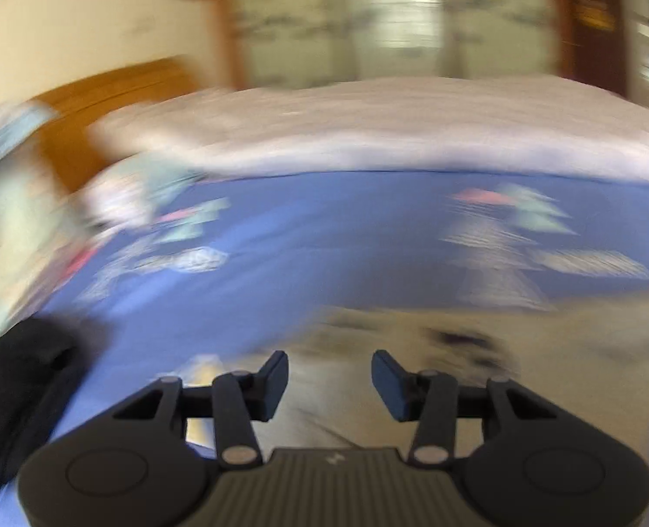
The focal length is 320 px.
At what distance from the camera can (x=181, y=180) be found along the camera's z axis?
0.751 metres

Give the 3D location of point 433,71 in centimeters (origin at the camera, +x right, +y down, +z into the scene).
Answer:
(63.1, -115.1, 159.5)

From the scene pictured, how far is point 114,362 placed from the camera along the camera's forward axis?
0.322 m

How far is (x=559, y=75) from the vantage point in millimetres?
1306

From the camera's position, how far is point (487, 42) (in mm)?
1369

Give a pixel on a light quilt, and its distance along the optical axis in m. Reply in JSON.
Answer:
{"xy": [414, 128], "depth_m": 0.641}

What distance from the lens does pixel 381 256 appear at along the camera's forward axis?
0.405m

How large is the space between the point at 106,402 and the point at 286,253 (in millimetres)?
305

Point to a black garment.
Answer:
[18, 397]

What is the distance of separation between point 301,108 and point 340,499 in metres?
1.122

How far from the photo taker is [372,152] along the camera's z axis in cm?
61.9

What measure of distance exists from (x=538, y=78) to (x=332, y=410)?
4.447 feet

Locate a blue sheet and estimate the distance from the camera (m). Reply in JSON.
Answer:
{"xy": [327, 245], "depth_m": 0.445}

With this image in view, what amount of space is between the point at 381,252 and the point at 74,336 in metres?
0.406

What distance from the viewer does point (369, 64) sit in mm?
1674

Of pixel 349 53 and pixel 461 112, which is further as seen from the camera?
pixel 349 53

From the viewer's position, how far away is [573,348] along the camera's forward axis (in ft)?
0.780

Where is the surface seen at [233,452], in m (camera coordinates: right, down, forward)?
(-0.020, 0.040, 0.058)

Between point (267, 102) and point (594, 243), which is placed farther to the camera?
point (267, 102)

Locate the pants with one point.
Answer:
(522,376)

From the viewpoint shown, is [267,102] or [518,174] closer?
[518,174]
